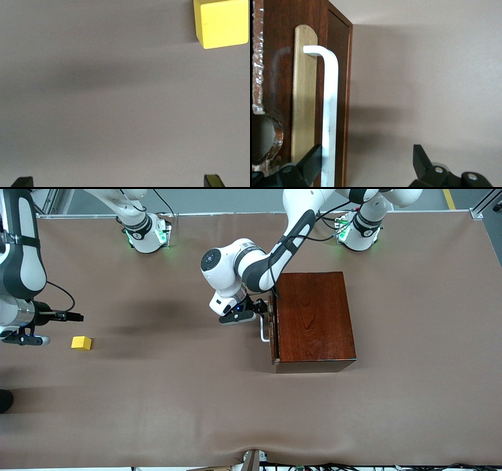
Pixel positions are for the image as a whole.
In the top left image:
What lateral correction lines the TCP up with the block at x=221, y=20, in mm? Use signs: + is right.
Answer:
100
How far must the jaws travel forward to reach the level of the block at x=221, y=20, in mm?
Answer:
154
